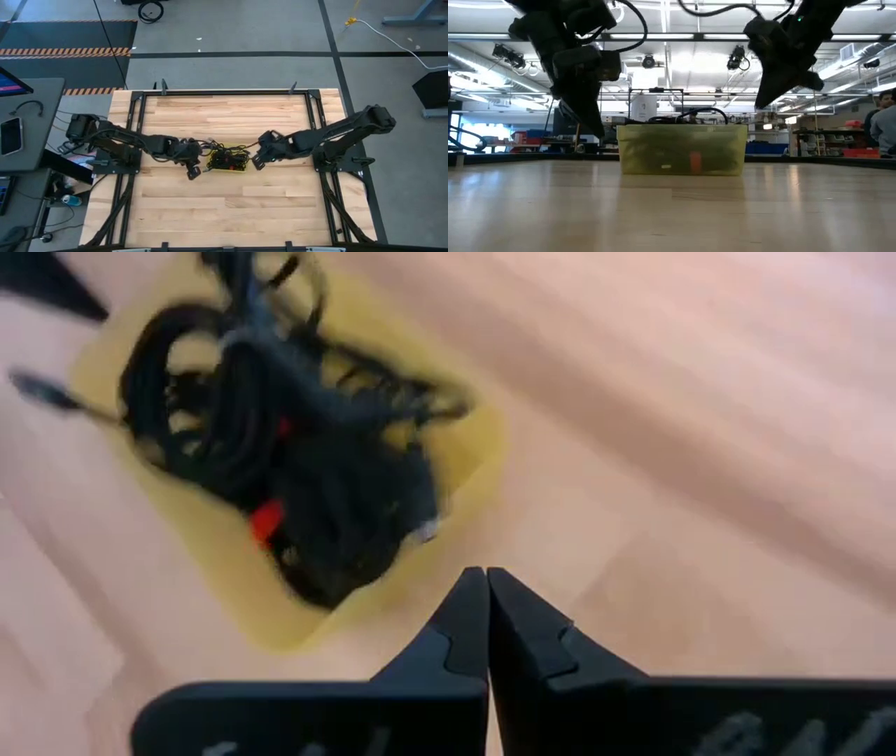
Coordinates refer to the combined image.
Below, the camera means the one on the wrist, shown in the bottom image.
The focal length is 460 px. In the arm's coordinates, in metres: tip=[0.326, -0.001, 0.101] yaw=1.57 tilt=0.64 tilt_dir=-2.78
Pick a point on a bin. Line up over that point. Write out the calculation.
Bin: pixel (469, 441)
Going straight down, the gripper lands at: (527, 601)
Error right in the picture: about -0.027 m
Error up in the picture: about 0.083 m
Picture right, in the arm's axes = (cos(yaw), sin(yaw)) = (cos(1.57), sin(1.57)) = (0.001, 1.000)
Picture up, in the arm's axes = (-sin(yaw), cos(yaw)) = (-1.000, 0.001)
Move = error right * picture right + error up * picture up = -0.027 * (0.001, 1.000) + 0.083 * (-1.000, 0.001) = (-0.083, -0.027) m
Goal = tip + move = (0.326, -0.001) + (-0.083, -0.027) = (0.243, -0.028) m
Length of the move = sqrt((-0.083)^2 + (-0.027)^2) = 0.087 m
Lined up already (within 0.02 m)? 0.087 >= 0.02, so no
